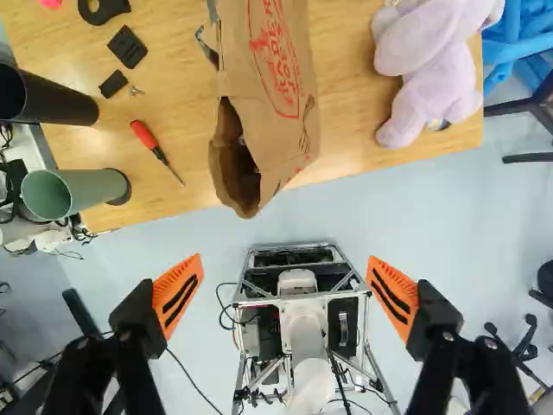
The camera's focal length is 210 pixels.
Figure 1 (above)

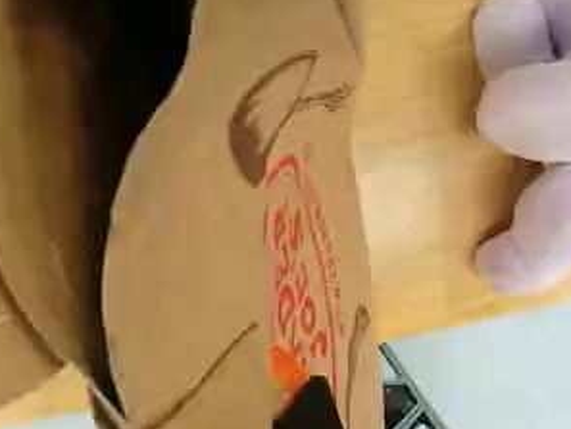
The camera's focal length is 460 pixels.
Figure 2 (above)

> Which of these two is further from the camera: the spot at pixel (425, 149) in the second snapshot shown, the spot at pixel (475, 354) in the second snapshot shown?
the spot at pixel (475, 354) in the second snapshot shown
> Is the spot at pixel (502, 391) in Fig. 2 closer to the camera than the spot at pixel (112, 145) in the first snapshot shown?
no
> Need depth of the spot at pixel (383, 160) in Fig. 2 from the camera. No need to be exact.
0.5 meters
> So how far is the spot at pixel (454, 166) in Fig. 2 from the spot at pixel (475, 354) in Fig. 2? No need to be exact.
1.0 meters
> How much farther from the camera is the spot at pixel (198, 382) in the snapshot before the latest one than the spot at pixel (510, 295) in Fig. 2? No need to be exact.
1.1 meters
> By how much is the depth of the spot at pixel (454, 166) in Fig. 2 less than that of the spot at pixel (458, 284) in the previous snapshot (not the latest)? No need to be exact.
1.0 meters
